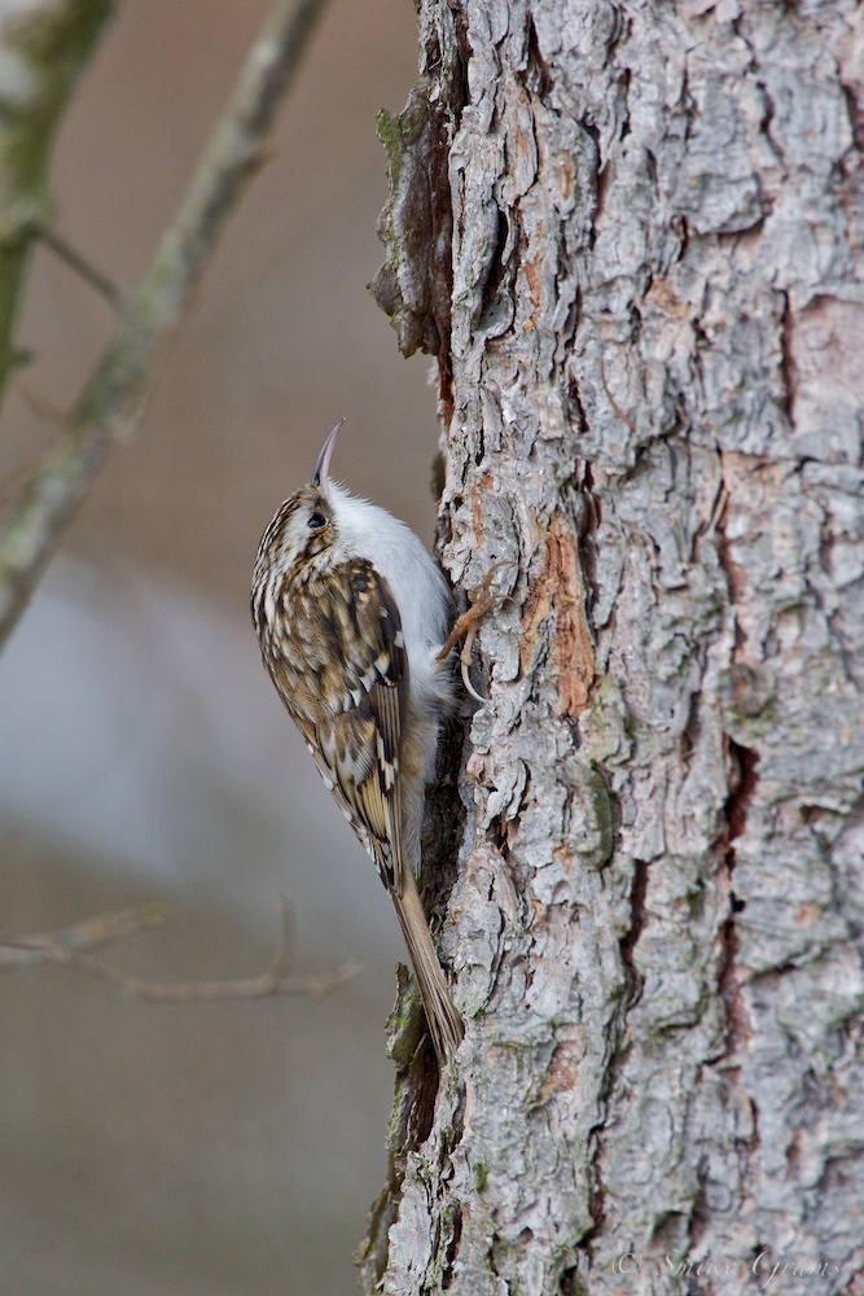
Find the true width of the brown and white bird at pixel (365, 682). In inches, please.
Close to 1.4 in.
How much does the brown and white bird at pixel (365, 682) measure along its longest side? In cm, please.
I'd guess 13.5 cm.
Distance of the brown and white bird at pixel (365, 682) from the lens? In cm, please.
The brown and white bird at pixel (365, 682) sits about 39.7 cm away.
